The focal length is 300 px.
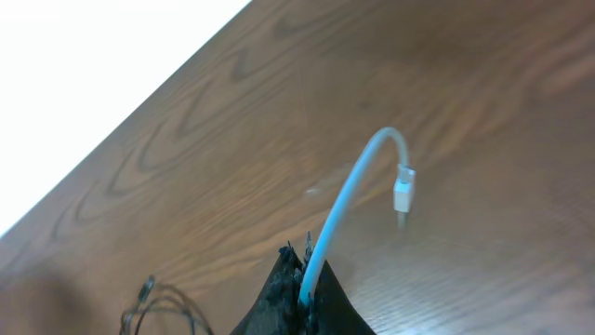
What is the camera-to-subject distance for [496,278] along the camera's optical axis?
297 millimetres

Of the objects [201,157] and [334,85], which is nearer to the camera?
[334,85]

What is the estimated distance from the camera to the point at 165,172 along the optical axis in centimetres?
50.7

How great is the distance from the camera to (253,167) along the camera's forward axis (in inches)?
17.06

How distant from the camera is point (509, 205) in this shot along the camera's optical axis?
0.30m

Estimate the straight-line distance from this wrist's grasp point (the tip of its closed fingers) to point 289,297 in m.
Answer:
0.03

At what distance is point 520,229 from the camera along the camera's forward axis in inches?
11.52

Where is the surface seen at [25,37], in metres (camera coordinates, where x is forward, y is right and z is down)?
(0.368, -0.331, -0.158)

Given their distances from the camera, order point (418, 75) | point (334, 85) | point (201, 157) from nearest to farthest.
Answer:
point (418, 75) < point (334, 85) < point (201, 157)

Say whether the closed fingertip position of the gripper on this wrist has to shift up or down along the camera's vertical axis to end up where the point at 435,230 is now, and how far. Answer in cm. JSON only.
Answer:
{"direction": "down", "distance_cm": 3.5}

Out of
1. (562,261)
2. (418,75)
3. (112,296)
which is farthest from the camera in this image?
(112,296)

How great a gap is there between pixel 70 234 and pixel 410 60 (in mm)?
696

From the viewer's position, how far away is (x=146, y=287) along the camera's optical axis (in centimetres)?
50.0

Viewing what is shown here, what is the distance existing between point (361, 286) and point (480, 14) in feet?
1.09

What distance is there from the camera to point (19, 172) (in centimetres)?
56.5

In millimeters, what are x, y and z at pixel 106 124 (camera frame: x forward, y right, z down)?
(559, -351, -78)

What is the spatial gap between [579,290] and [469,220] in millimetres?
102

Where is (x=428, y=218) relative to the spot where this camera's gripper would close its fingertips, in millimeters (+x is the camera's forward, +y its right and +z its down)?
(234, 146, 22)

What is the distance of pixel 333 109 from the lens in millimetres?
390

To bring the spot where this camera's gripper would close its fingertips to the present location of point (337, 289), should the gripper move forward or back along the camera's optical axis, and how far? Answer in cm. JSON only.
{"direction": "back", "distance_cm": 2.7}

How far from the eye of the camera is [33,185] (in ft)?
2.02

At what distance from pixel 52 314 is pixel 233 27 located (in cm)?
66.4

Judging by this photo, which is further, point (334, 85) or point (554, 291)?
point (334, 85)

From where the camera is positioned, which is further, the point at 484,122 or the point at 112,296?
the point at 112,296

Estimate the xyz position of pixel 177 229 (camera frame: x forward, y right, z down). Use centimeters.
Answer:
(48.4, -18.9, 10.2)

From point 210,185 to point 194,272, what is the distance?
0.440 feet

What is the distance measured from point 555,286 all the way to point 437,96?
215 mm
